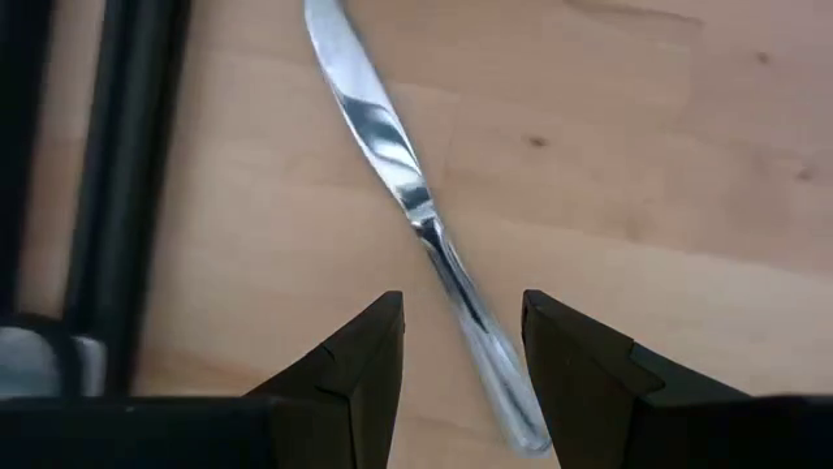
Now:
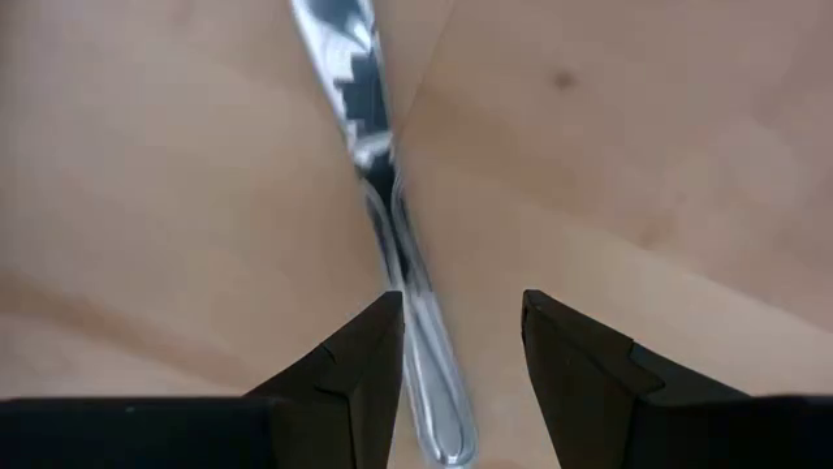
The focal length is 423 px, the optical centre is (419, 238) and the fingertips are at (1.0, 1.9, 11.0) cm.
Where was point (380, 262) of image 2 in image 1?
[444, 293]
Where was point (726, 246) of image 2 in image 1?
[695, 225]
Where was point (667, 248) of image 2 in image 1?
[650, 237]
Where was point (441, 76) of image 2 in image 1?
[457, 159]
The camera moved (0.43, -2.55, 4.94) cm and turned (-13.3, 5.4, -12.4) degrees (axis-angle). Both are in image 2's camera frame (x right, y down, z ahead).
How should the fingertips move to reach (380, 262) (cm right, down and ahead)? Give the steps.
Same point in image 1: (444, 293)
Lens distortion: small
Corrected for the turn = (444, 293) rotated by (13.3, -5.4, 12.4) degrees = (402, 195)
Parallax in y = 195 - 262 = -67 px
Pixels from centre = 195 - 238 = -43 px
Depth = (focal length * move down - pixels from centre * move ahead) / parallax = (423 * (-2.55) - (-43) * 4.94) / (-67) = (-1078.65 - (-212.42)) / (-67) = -866.23 / (-67) = 12.9 cm
Right of the camera = (x - centre x) * depth / focal length = (380 - 419) * 12.9 / 423 = -1.2 cm
Down from the camera = (y - centre y) * depth / focal length = (262 - 238) * 12.9 / 423 = 0.7 cm
Offset = (right, down, depth) - fingertips = (-1.2, 0.7, 12.9) - (1.0, 1.9, 11.0) = (-2.2, -1.2, 1.9) cm
Between the fingers? no
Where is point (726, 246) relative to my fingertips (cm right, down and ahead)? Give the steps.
Same point in image 1: (695, 225)
Lens distortion: small
Corrected for the turn = (695, 225) rotated by (13.3, -5.4, 12.4) degrees = (653, 183)
Parallax in x = 653 - 726 = -73 px
Pixels from centre = 653 - 419 = 234 px
Depth = (focal length * move right - pixels from centre * move ahead) / parallax = (423 * 0.43 - 234 * 4.94) / (-73) = (181.89 - 1155.96) / (-73) = -974.07 / (-73) = 13.3 cm
Right of the camera ~ 9.8 cm
Down from the camera ~ 0.3 cm
Offset = (right, down, depth) - fingertips = (9.8, 0.3, 13.3) - (1.0, 1.9, 11.0) = (8.8, -1.6, 2.3) cm
Between the fingers? no
